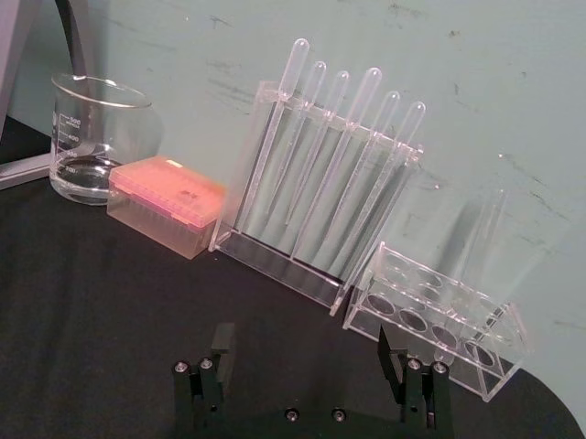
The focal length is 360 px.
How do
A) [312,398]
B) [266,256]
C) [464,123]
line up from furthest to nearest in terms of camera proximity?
1. [266,256]
2. [464,123]
3. [312,398]

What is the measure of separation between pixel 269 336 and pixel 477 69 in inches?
11.99

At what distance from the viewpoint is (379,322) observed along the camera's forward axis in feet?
1.253

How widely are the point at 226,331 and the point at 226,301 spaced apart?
190 mm

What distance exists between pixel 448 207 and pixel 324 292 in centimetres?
16.1

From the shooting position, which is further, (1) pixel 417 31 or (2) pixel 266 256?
(2) pixel 266 256

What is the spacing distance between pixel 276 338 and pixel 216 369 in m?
0.190

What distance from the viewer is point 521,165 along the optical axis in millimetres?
340

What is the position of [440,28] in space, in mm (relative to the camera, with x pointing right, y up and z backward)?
(135, 172, -321)

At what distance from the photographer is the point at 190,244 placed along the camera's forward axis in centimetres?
36.9

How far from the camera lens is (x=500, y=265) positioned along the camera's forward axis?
1.250 ft

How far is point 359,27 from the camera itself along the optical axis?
13.41 inches

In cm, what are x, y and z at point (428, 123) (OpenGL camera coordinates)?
(13.6, 9.5, -35.2)

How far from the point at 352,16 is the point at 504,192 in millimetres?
226

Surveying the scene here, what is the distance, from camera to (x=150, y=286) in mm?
322

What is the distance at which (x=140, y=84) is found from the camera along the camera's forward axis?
43.2cm

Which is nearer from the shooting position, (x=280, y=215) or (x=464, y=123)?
(x=464, y=123)

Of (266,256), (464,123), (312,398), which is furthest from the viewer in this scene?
(266,256)

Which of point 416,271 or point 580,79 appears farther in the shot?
point 416,271

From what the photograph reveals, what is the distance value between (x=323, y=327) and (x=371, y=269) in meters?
0.084

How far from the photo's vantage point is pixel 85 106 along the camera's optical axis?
340 millimetres

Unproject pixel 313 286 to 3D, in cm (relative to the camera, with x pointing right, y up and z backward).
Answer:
(2.6, -7.6, -40.7)

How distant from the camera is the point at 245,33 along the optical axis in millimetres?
375
